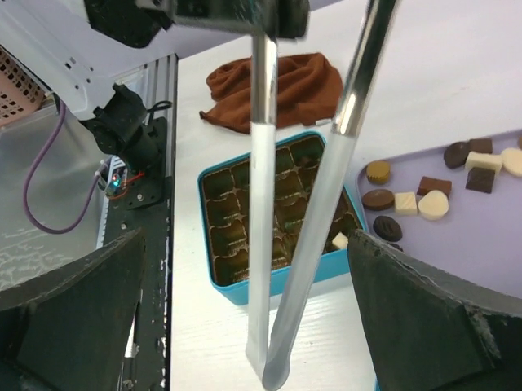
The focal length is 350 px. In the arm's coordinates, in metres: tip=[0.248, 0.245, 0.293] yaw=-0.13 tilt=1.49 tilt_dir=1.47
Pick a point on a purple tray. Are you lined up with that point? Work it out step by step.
Purple tray: at (511, 239)
Where the gripper would land if lowered vertically: (256, 252)
Error right in the picture ≈ 0.212 m
Error up in the picture ≈ 0.101 m
Picture right, in the arm's axes = (cos(yaw), sin(yaw)) = (cos(-0.13), sin(-0.13)) = (0.992, -0.130)
Picture up, in the arm's axes = (-sin(yaw), cos(yaw)) = (0.130, 0.992)
Move = error right * picture right + error up * picture up = 0.212 * (0.992, -0.130) + 0.101 * (0.130, 0.992) = (0.223, 0.073) m
New position = tip + move = (0.248, 0.245) + (0.223, 0.073) = (0.471, 0.318) m
Length of the move = sqrt(0.223^2 + 0.073^2) = 0.235 m
Lined up (within 0.02 m)? 0.235 >= 0.02, so no
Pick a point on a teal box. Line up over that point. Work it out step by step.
Teal box: at (223, 179)
Where the gripper would land if lowered vertically: (256, 252)
Error right in the picture ≈ -0.110 m
Error up in the picture ≈ 0.231 m
Picture right, in the arm's axes = (cos(yaw), sin(yaw)) = (cos(-0.13), sin(-0.13)) = (0.992, -0.130)
Picture up, in the arm's axes = (-sin(yaw), cos(yaw)) = (0.130, 0.992)
Move = error right * picture right + error up * picture up = -0.110 * (0.992, -0.130) + 0.231 * (0.130, 0.992) = (-0.079, 0.243) m
New position = tip + move = (0.248, 0.245) + (-0.079, 0.243) = (0.169, 0.488) m
Length of the move = sqrt((-0.079)^2 + 0.243^2) = 0.256 m
Lined up before moving (within 0.02 m)? 0.256 >= 0.02, so no
